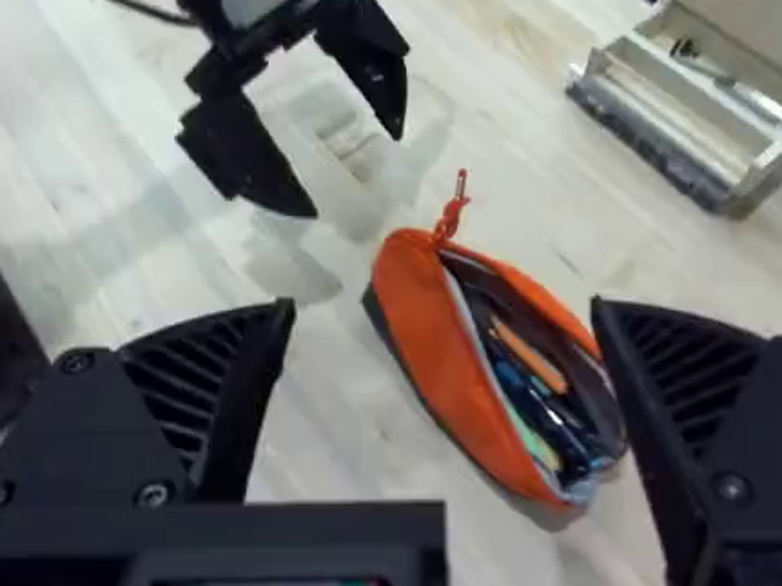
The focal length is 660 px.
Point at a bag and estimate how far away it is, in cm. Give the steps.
Position in the image: (439, 322)
Opposite edges: (397, 229), (595, 481)
Span in the image = sqrt((595 - 397)^2 + (481 - 229)^2) = 320 px
Physical span ≈ 21.9 cm
Depth = focal length * physical span / span in the image = 660 * 21.9 / 320 = 45.2 cm
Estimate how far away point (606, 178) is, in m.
0.617
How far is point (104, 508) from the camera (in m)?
0.103
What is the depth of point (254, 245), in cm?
57.0
